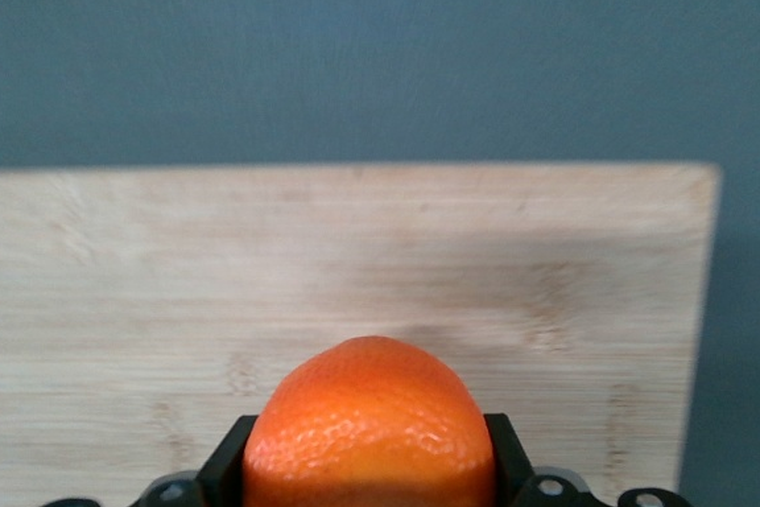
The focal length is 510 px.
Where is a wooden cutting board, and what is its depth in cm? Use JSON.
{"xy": [153, 299], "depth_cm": 20.3}
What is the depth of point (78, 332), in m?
0.21
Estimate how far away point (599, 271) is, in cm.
19.1
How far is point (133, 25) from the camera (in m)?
0.19
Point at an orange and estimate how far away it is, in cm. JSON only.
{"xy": [370, 464], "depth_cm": 11.5}
